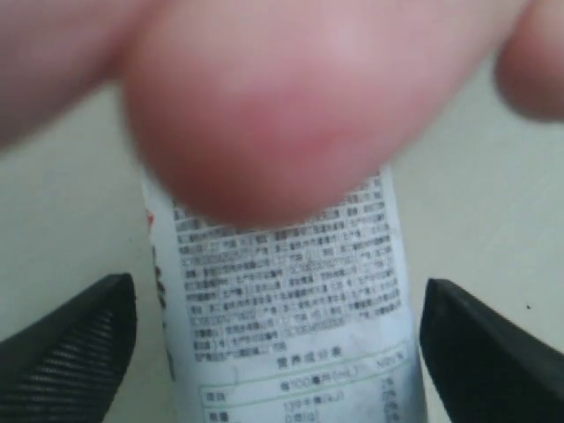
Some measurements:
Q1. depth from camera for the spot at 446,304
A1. 10 centimetres

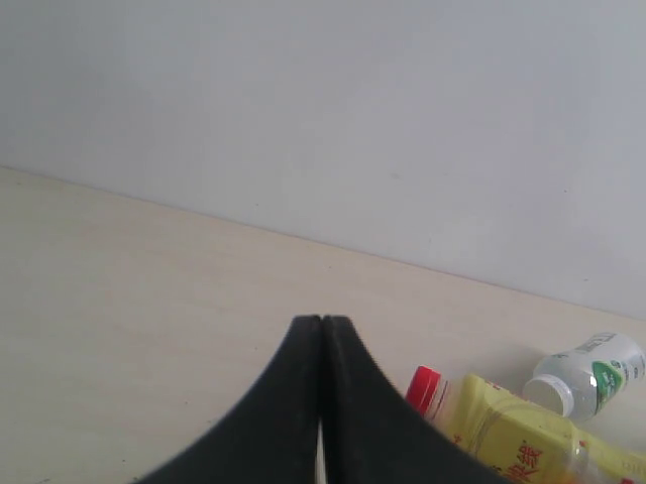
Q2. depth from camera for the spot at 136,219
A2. 63 centimetres

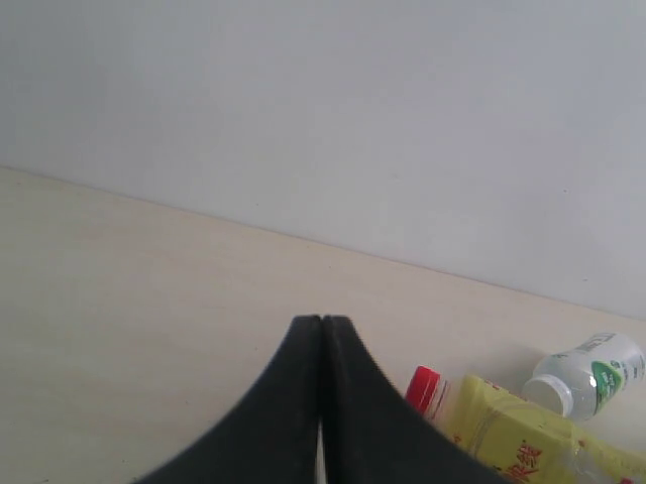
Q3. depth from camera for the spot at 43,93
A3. 63 centimetres

